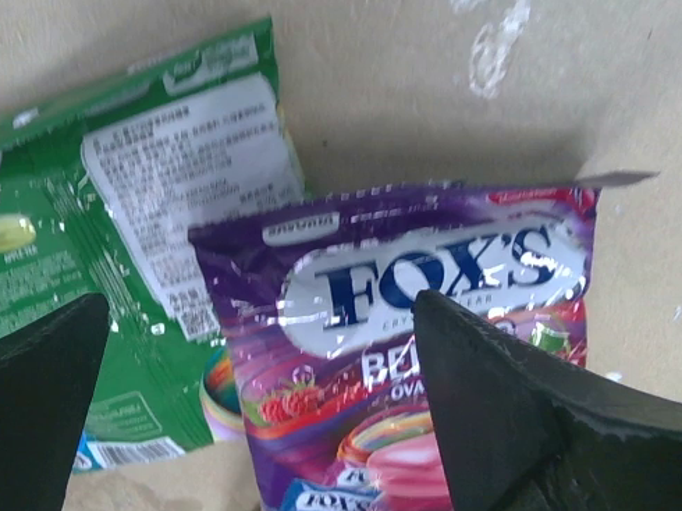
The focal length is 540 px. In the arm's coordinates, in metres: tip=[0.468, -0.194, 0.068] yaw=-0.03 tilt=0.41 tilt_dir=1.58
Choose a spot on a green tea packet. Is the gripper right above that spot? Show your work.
Green tea packet: at (61, 199)
Where the gripper would land: (261, 282)
Gap right in the image ≈ -0.058 m
Gap up in the image ≈ 0.021 m
Image right, in the arm's axes = (cos(yaw), sin(yaw)) = (cos(-0.03), sin(-0.03)) = (1.000, -0.030)
Image up, in the arm's axes = (-sin(yaw), cos(yaw)) = (0.030, 1.000)
Move = gap right × image right + gap up × image up = -0.058 × (1.000, -0.030) + 0.021 × (0.030, 1.000) = (-0.057, 0.023) m
Target = tip + move = (0.468, -0.194) + (-0.057, 0.023) = (0.411, -0.171) m
Distance to move = √((-0.057)² + 0.023²) = 0.061 m
Lined up (within 0.02 m)? 0.061 ≥ 0.02, so no
